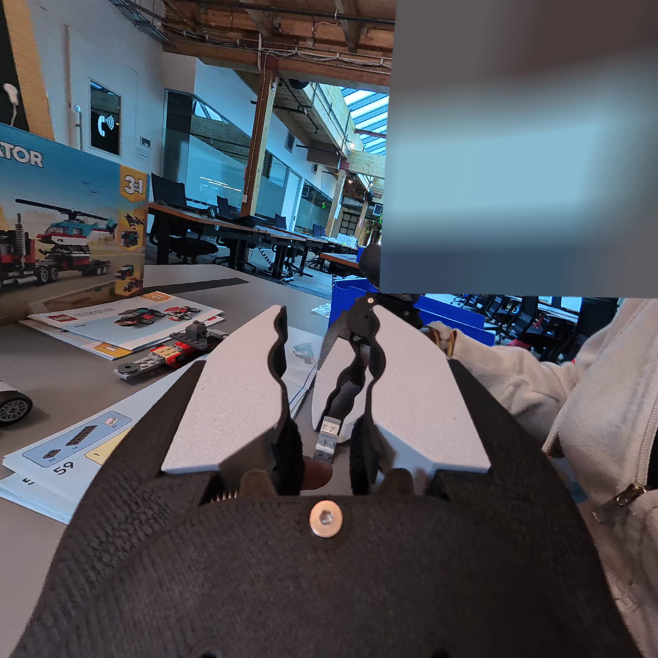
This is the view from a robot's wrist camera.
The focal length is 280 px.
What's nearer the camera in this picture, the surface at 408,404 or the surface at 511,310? The surface at 408,404.
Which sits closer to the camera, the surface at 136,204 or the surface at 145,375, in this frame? The surface at 145,375.
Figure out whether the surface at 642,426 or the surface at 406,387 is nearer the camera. The surface at 406,387.
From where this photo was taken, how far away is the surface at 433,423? 7.1 centimeters.
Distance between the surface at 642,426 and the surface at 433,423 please 21.7 centimeters.
